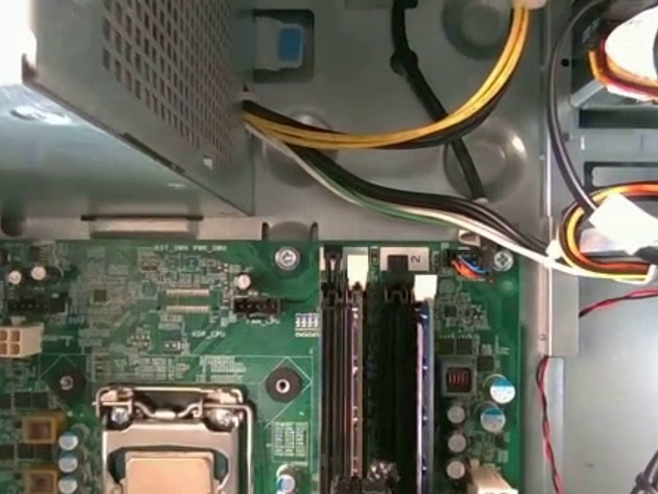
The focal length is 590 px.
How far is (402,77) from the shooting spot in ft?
0.695

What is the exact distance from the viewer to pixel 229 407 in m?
0.195

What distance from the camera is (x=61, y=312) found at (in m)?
0.200

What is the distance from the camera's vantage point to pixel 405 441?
0.590 ft

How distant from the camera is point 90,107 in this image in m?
0.075

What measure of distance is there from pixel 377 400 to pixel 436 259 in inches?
1.99

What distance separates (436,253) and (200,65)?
0.101 meters

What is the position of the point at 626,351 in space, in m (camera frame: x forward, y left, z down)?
(0.209, -0.107, 0.038)

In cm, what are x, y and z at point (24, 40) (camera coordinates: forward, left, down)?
(6.0, 3.1, -2.1)

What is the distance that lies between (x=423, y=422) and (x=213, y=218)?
0.324 feet

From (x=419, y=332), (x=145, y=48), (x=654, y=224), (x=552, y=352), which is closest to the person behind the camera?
(x=145, y=48)

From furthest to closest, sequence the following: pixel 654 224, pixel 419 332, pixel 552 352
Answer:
pixel 552 352 > pixel 419 332 > pixel 654 224

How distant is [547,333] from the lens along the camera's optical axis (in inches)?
8.00

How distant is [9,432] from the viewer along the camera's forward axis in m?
0.198

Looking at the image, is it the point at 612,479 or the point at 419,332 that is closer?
the point at 419,332

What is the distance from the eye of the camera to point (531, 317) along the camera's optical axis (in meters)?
0.205

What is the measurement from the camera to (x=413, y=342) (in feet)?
0.601

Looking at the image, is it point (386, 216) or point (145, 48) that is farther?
point (386, 216)

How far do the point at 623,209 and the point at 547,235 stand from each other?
76 millimetres

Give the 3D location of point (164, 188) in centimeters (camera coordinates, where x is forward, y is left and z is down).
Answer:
(13.8, 3.9, -1.4)

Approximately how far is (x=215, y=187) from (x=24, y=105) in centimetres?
8.2

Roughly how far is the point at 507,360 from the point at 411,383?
3.8 cm

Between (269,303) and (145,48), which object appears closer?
(145,48)
